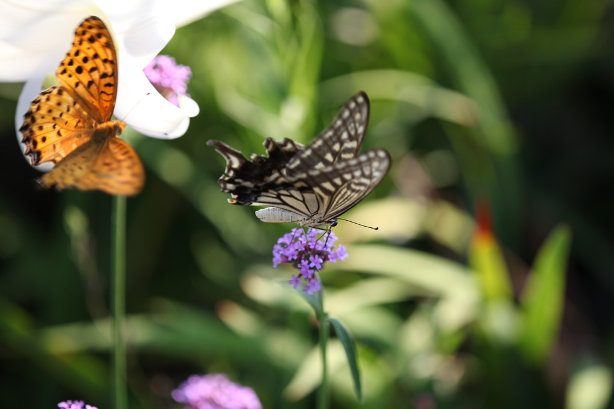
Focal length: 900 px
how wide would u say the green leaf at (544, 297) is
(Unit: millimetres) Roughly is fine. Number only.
23
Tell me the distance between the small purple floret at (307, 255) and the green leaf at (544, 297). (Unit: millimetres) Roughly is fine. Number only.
207
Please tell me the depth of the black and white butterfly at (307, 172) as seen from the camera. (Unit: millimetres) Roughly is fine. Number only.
318
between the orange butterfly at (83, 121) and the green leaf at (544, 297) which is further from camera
green leaf
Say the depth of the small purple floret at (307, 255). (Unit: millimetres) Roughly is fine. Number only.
335
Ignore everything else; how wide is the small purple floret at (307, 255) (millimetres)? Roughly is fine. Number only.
28
